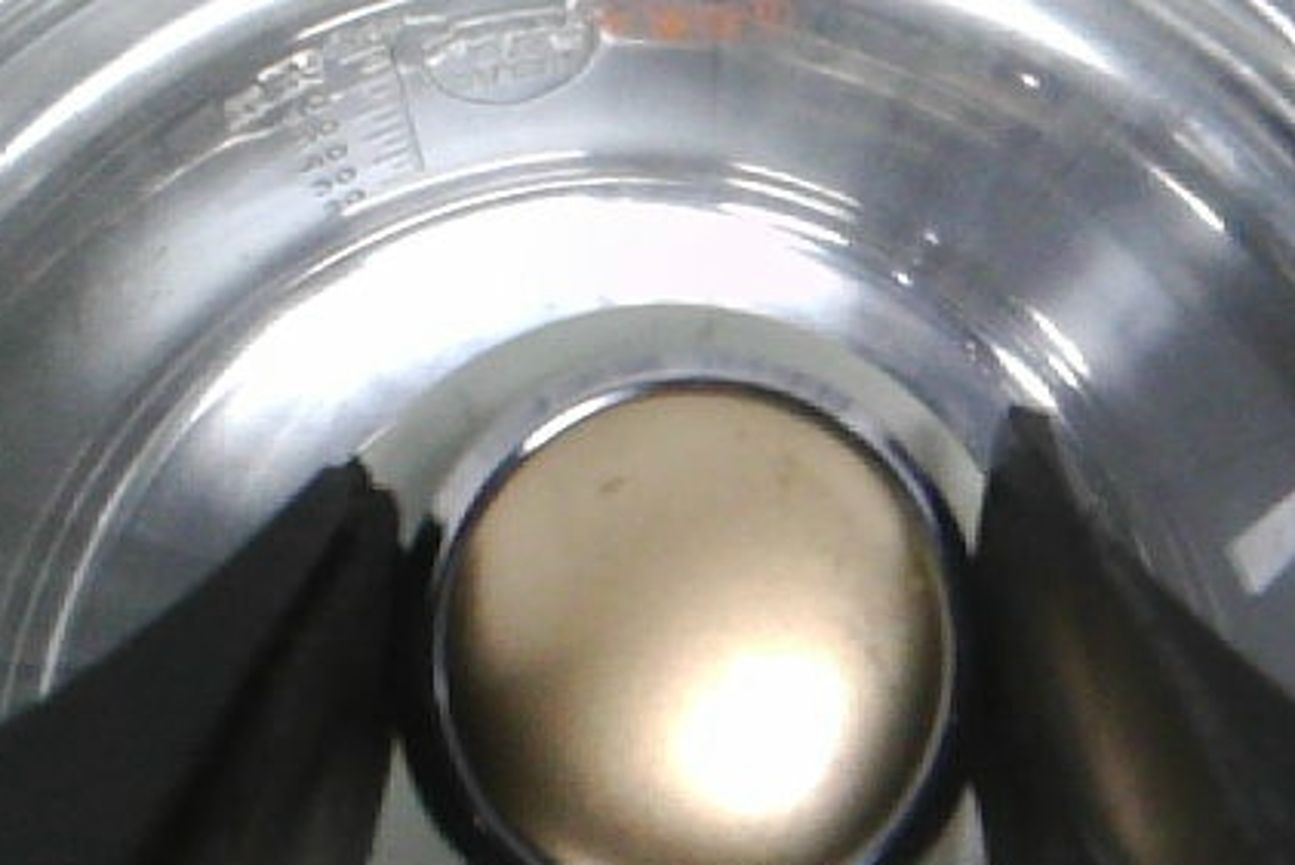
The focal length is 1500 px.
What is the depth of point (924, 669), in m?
0.107
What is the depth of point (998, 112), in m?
0.218
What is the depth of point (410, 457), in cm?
12.3
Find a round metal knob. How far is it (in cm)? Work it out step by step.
Position in the image: (693, 601)
Edge pixels: (435, 658), (952, 658)
Apparent span = 952 - 435 = 517 px
Actual span ~ 3.7 cm
Distance from the camera = focal length * actual span / apparent span = 1500 * 3.7 / 517 = 10.7 cm
